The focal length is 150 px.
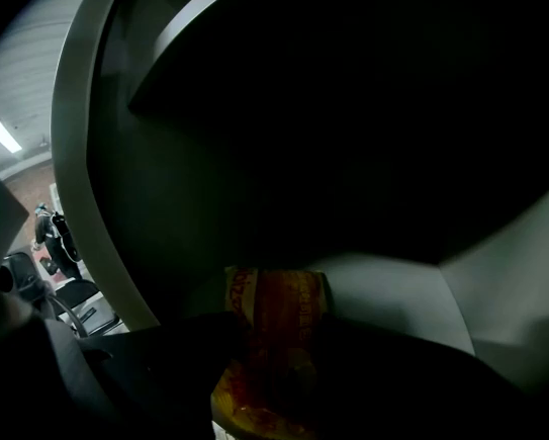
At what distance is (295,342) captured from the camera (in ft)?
0.263

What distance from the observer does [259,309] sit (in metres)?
0.091

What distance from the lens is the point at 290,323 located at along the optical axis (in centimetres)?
8.7

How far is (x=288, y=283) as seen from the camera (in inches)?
3.91

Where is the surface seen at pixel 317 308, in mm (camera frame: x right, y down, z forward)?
(30, 60, 91)

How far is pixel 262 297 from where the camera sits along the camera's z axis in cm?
9.5

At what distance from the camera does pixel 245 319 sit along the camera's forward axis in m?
0.088

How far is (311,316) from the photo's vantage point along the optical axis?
0.089m

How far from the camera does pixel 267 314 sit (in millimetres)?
89

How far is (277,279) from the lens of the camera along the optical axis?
0.102 m
